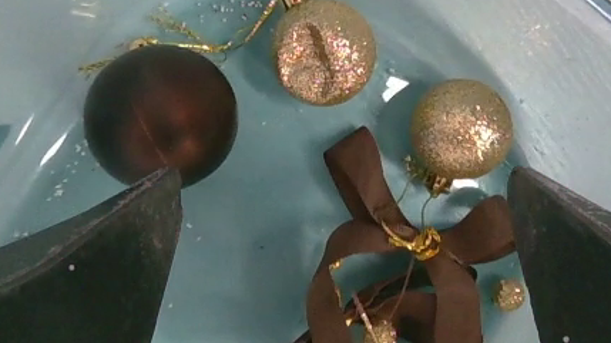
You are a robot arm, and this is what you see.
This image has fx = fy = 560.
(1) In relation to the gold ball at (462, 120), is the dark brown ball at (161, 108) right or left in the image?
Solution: left
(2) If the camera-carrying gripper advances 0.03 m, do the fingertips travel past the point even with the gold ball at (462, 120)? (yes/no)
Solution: No
